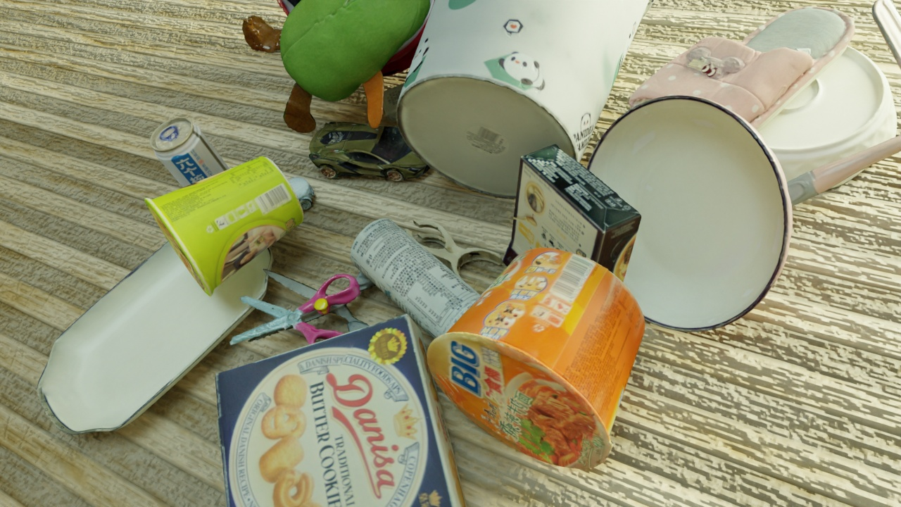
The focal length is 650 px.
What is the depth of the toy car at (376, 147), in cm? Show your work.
Opposite edges: (308, 157), (424, 162)
True size ≈ 13.6 cm
Apparent size = sqrt((424 - 308)^2 + (162 - 157)^2) = 116 px
Distance from the camera = focal length * true size / apparent size = 650 * 13.6 / 116 = 76.2 cm
